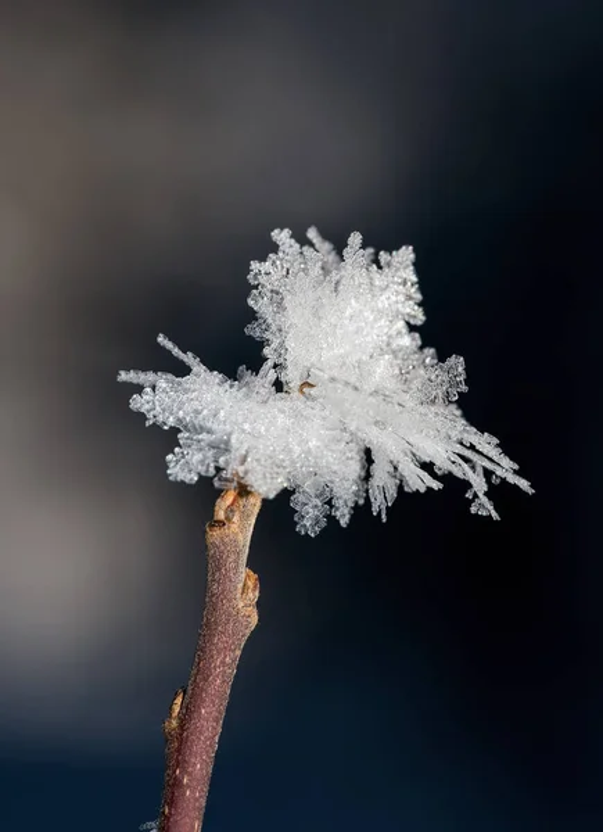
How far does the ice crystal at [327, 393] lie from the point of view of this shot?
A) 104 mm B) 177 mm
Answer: A
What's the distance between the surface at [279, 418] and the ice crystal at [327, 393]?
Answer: 5 mm.
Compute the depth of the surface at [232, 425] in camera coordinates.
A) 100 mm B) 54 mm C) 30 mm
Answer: A
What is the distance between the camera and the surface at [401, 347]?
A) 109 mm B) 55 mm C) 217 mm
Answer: A
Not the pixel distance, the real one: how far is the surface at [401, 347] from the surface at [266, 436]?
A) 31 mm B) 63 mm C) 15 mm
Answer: C
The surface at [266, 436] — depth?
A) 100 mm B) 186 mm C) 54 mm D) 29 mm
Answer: A
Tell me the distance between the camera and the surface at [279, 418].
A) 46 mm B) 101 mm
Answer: B
